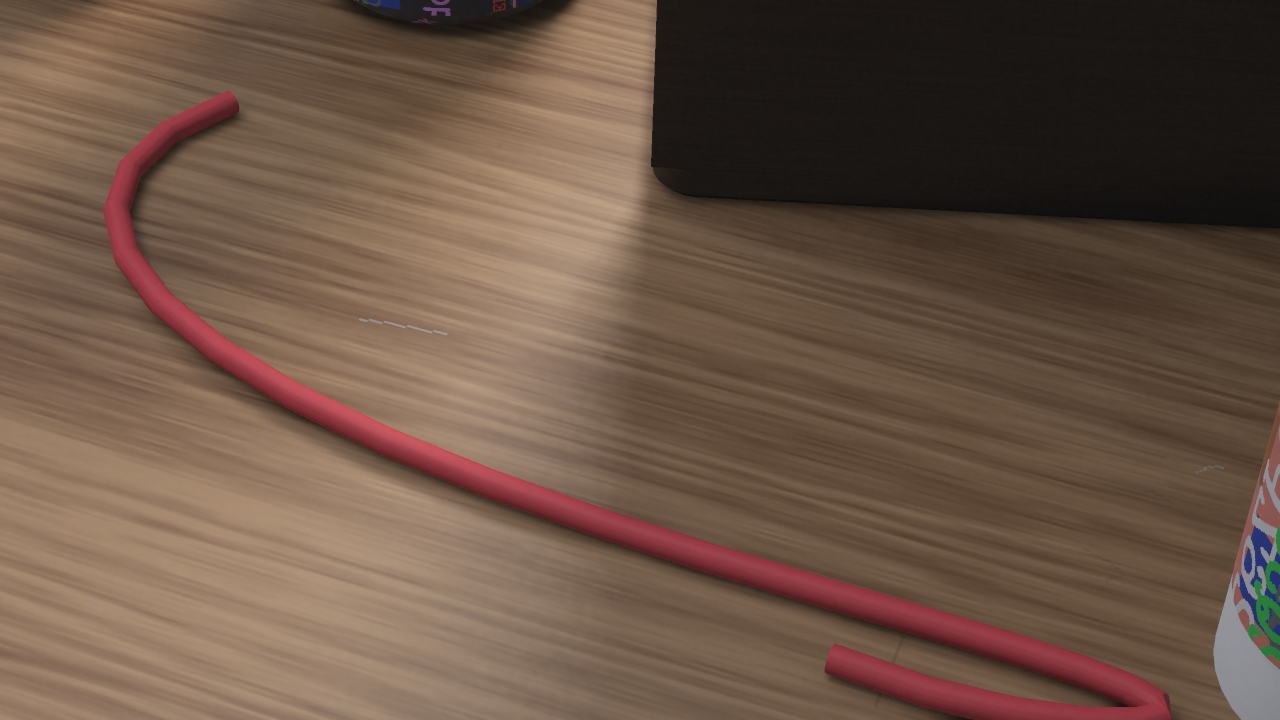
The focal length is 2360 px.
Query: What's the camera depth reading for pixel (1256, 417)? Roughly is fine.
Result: Estimated at 400 millimetres.
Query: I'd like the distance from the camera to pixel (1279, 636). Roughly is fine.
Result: About 334 millimetres.
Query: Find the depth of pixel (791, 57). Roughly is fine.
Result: About 414 millimetres from the camera.
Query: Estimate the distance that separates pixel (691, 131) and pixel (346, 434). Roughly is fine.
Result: I get 89 millimetres.
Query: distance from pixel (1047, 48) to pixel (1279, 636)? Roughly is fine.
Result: Roughly 122 millimetres.
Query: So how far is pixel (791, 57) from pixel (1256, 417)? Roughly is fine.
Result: The distance is about 101 millimetres.
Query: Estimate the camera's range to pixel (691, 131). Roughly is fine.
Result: 428 millimetres from the camera.
